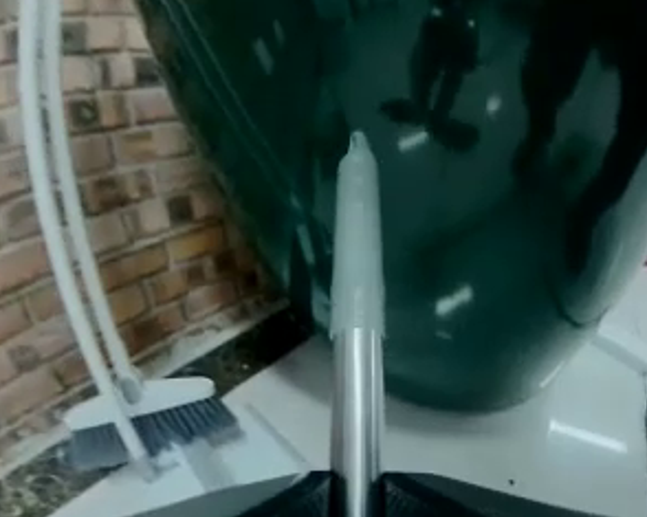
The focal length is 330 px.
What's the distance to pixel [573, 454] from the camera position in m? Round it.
0.42
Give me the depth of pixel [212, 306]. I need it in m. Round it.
0.66
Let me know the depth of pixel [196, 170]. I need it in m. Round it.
0.59
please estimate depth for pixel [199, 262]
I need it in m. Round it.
0.62
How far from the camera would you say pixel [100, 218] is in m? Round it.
0.47
